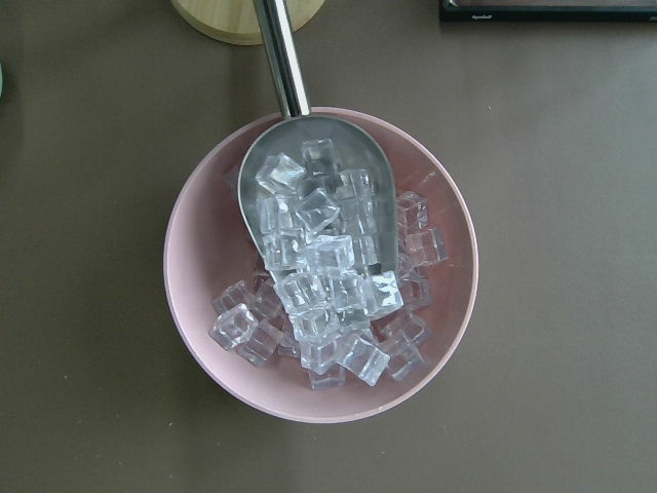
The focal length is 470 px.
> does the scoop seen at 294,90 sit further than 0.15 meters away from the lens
Yes.
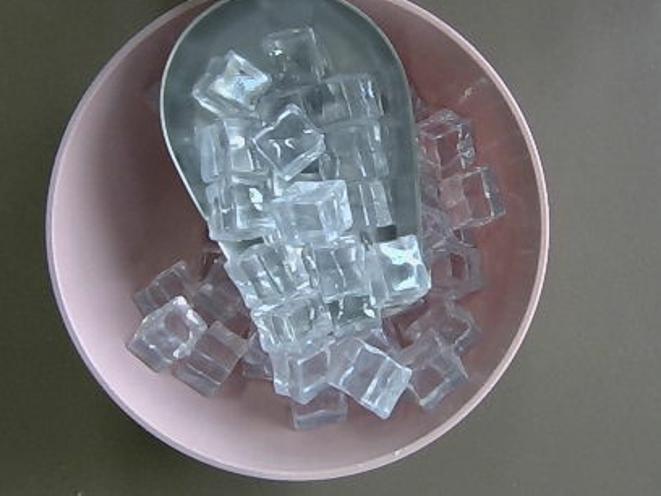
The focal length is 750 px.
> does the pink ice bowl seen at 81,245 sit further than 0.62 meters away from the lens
No.
